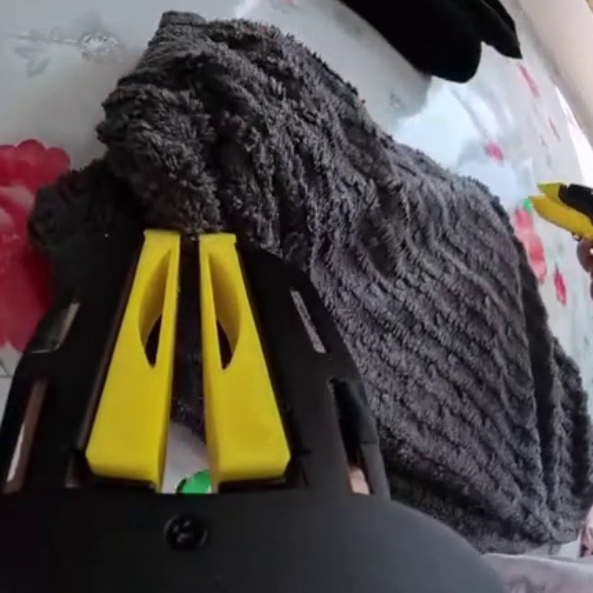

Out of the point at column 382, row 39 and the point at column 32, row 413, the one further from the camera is the point at column 382, row 39.
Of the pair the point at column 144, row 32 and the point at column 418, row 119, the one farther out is the point at column 418, row 119.
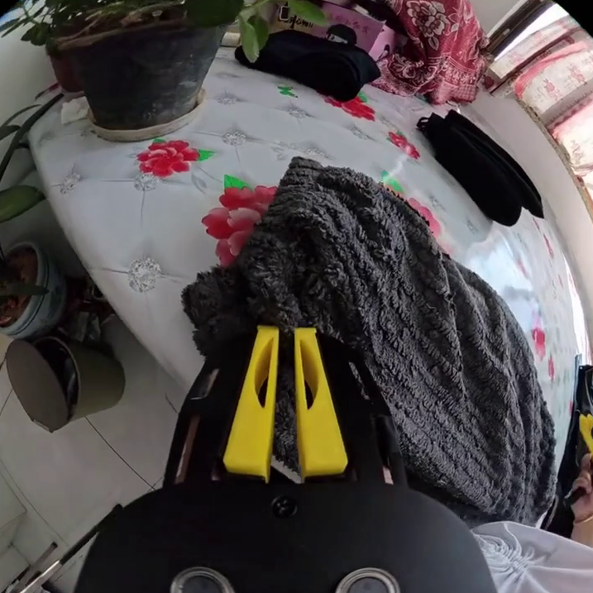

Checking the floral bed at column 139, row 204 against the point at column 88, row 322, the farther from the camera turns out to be the point at column 88, row 322.
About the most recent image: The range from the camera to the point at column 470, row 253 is 35.3 cm.
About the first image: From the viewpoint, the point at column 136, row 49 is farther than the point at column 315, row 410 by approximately 14.9 cm.
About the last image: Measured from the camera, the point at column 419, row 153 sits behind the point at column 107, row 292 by 22.4 cm.
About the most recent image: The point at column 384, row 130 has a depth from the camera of 39.8 cm.
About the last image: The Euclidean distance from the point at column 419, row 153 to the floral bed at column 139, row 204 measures 51.1 cm.
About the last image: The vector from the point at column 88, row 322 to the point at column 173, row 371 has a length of 81.9 cm.
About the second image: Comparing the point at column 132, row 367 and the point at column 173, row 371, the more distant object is the point at column 132, row 367.
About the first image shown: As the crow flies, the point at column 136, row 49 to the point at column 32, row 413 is 27.0 cm.
